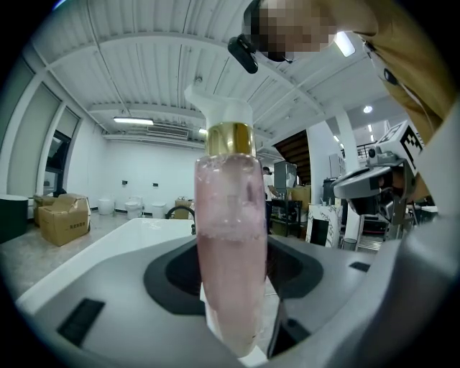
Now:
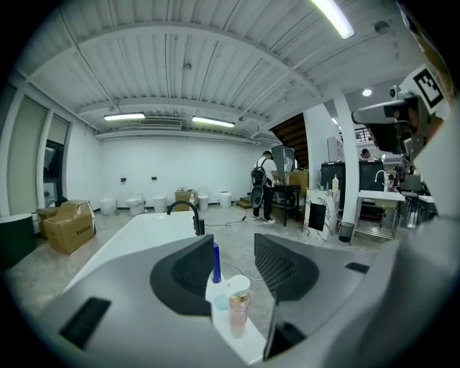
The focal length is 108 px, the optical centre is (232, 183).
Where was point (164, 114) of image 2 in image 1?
[172, 123]
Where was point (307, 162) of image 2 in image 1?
[309, 178]
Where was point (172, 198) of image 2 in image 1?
[171, 205]
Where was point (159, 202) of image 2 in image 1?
[157, 209]
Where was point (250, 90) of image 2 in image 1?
[256, 106]
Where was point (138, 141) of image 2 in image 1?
[144, 147]
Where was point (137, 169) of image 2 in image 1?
[140, 173]
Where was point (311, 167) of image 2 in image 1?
[313, 183]
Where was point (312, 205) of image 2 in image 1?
[314, 220]
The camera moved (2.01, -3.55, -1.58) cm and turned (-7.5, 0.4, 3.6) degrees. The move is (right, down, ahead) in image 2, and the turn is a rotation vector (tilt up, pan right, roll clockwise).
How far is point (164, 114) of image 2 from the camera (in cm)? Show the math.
Same point in image 1: (172, 123)
Lens distortion: too large to triangulate
Estimated depth ≈ 245.9 cm
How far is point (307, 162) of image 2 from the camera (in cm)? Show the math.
Same point in image 1: (309, 178)
Lens distortion: too large to triangulate
Estimated depth ≈ 366.7 cm
